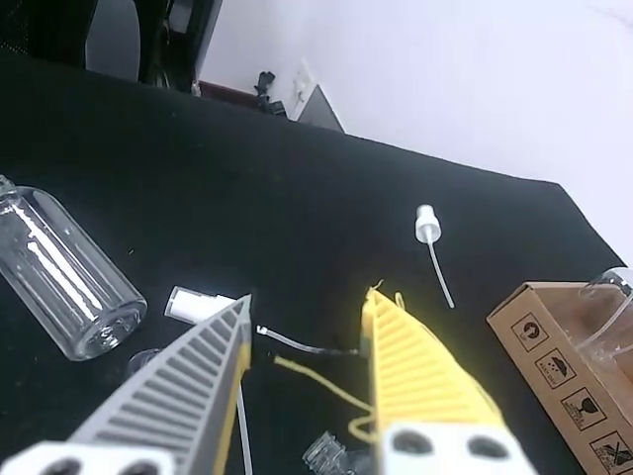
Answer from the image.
How much distance separates the camera from the surface at (95,204) (mm)? Answer in JSON. Answer: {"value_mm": 297}
The surface at (328,110) closer than 2000 millimetres to the lens? Answer in JSON. Answer: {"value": true}
Relative to the camera, is the box at (564,367) farther off than the surface at (35,254)? Answer in JSON. Answer: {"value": true}
Tell me the distance between the camera and the surface at (512,84). Measure in mm. Answer in JSON. Answer: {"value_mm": 837}
what is distance of the surface at (247,219) to the camera
Measure in mm. Answer in JSON. Answer: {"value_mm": 348}
